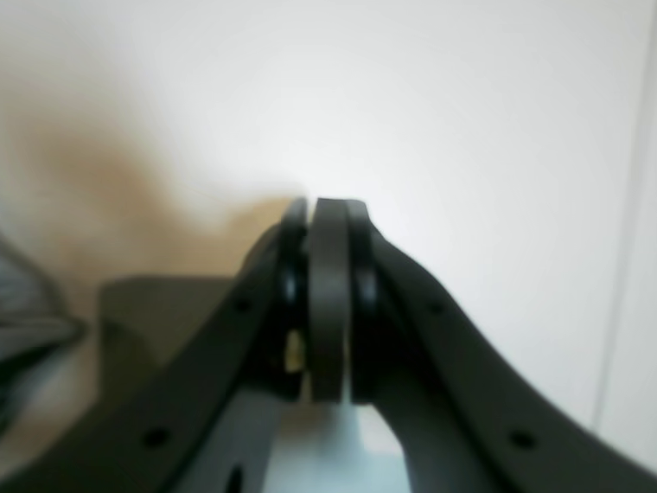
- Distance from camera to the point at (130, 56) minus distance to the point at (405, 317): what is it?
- 5.0 cm
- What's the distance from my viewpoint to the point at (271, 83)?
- 13.5 cm
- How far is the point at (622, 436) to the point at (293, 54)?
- 16.7 cm
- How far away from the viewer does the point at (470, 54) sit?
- 14.3 cm
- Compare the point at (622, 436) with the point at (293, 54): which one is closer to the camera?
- the point at (293, 54)
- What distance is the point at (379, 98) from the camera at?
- 14.0 cm
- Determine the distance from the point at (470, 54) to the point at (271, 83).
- 6.0 cm
